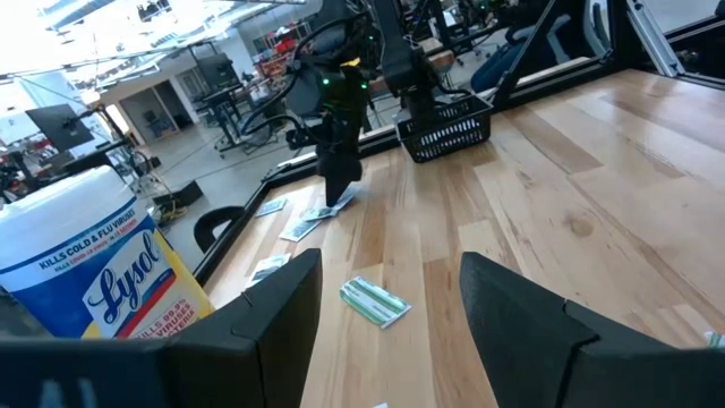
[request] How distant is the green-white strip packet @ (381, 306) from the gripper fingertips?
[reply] 25.9 cm
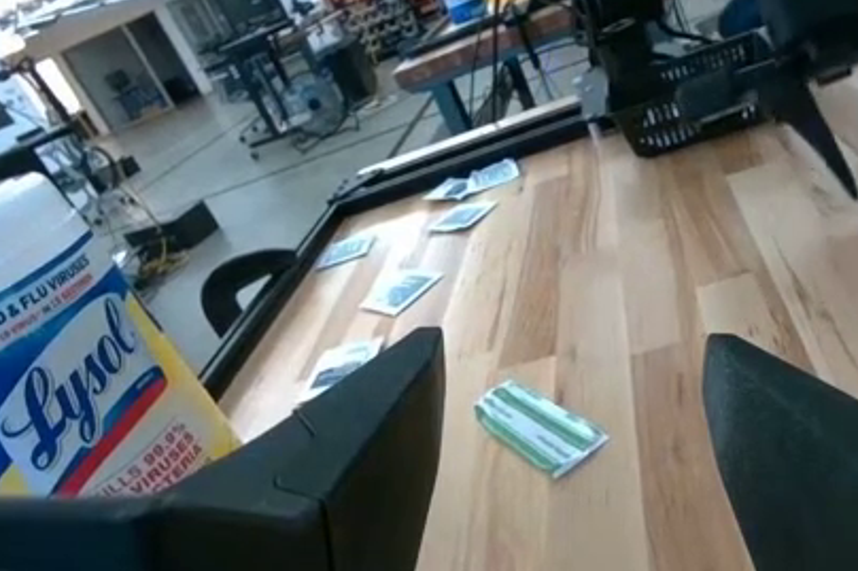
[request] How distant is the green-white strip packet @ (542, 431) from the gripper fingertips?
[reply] 26.5 cm
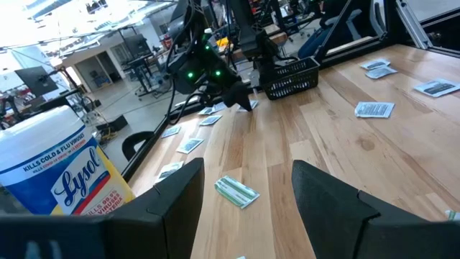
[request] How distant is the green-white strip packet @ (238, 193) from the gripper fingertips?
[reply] 26.2 cm
